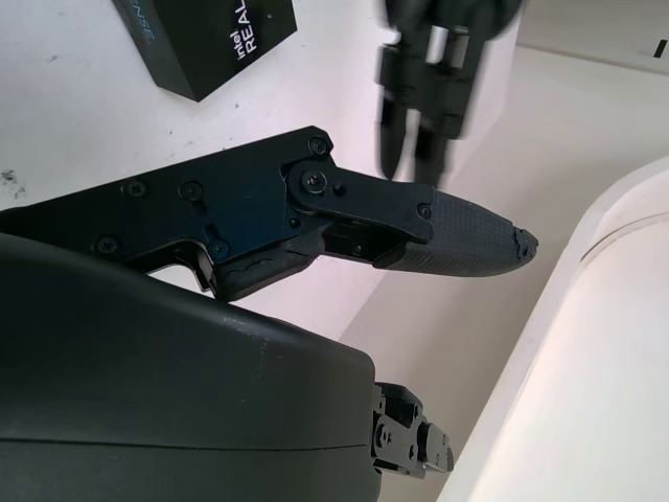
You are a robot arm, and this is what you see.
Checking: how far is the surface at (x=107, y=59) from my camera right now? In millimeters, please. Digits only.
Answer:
221
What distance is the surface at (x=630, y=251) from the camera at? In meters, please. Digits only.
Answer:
0.879
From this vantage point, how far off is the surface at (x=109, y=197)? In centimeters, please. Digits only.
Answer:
7.3
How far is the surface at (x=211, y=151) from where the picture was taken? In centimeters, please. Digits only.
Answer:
30.4
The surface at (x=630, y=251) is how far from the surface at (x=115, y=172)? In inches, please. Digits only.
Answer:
38.9
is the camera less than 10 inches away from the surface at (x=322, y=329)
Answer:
No
